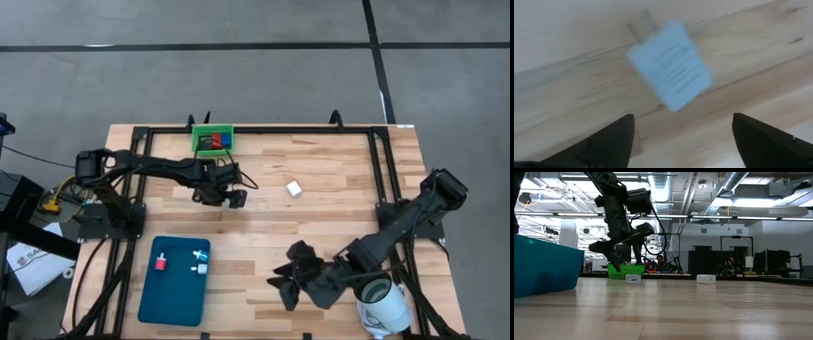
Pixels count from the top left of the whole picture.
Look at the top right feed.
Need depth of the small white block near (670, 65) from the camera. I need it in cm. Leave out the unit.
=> 11.4
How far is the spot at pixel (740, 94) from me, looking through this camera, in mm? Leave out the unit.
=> 166
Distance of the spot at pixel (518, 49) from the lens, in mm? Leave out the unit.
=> 110
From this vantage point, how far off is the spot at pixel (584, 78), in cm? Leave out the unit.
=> 12.5
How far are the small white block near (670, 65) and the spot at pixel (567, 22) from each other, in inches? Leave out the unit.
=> 2.6
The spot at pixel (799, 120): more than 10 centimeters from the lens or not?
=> yep
